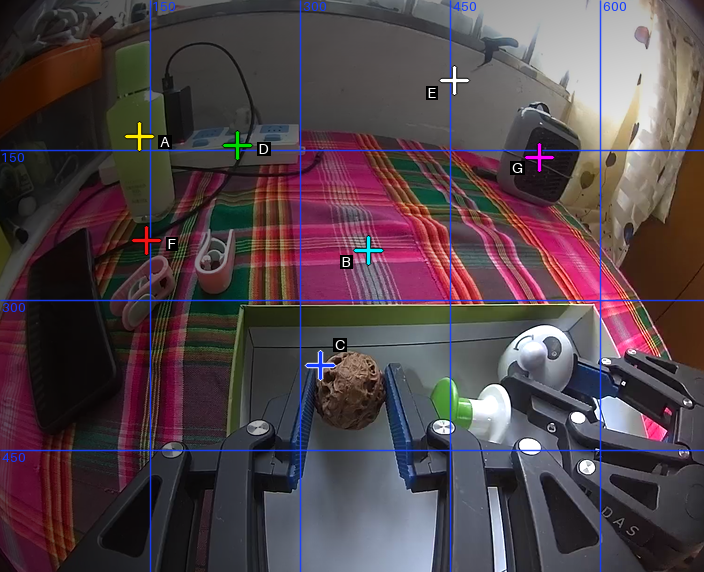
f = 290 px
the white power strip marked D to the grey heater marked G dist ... 36.5 cm
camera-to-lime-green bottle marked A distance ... 14.7 cm
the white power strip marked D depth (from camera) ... 25.9 cm
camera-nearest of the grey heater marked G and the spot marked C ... the spot marked C
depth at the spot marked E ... 40.4 cm
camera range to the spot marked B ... 20.8 cm
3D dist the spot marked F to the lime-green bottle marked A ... 8.4 cm
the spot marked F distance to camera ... 18.4 cm
